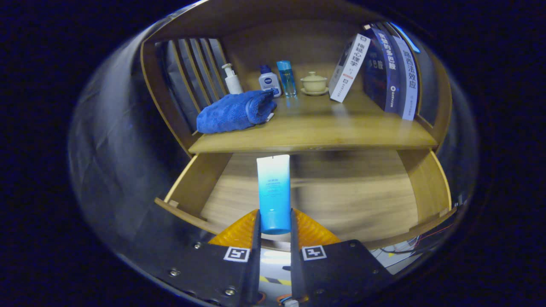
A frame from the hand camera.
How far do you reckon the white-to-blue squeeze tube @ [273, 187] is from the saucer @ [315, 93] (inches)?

13.8 inches.

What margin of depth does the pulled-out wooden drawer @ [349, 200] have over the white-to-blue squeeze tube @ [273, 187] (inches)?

3.6 inches.

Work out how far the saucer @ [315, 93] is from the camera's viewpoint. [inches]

14.0 inches.

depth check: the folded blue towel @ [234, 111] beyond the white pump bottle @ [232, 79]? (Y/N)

N.

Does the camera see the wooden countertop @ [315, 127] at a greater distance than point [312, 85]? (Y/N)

N.

